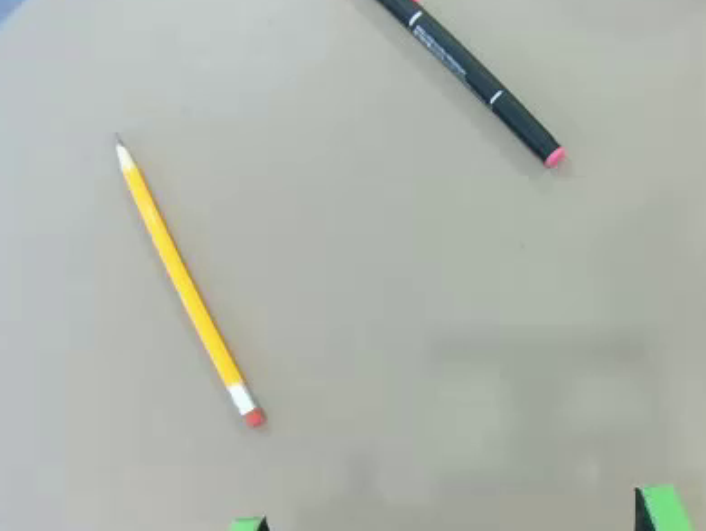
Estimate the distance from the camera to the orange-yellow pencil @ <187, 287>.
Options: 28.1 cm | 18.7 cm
28.1 cm
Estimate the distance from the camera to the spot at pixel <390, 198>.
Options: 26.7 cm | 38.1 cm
26.7 cm
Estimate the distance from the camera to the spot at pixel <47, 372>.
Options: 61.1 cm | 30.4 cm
30.4 cm
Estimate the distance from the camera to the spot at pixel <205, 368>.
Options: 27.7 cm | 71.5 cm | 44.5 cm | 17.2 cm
27.7 cm
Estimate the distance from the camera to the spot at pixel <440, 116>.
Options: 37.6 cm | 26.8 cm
26.8 cm
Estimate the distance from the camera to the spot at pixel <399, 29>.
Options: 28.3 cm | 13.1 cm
28.3 cm
